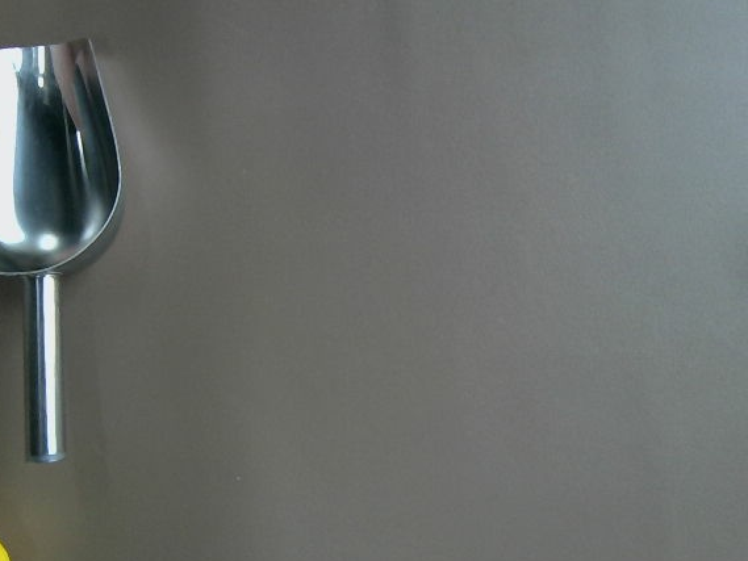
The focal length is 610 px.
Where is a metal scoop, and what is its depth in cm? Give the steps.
Pixel: (30, 191)
Edge pixels: (30, 46), (30, 459)
Apparent size = 459 - 46 = 413 px
True size ≈ 23.4 cm
Distance = focal length * true size / apparent size = 610 * 23.4 / 413 = 34.6 cm
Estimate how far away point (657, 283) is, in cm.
35.2
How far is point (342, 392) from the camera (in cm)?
35.3
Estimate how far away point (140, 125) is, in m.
0.363
